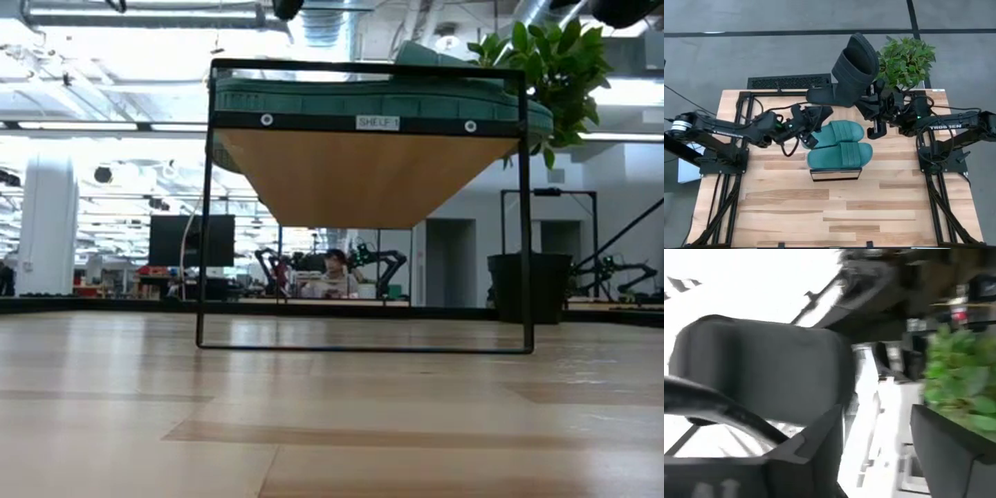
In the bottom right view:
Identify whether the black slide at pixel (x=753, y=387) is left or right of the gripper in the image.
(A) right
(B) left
(B) left
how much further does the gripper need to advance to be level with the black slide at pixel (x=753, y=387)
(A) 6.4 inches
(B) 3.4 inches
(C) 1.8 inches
(C) 1.8 inches
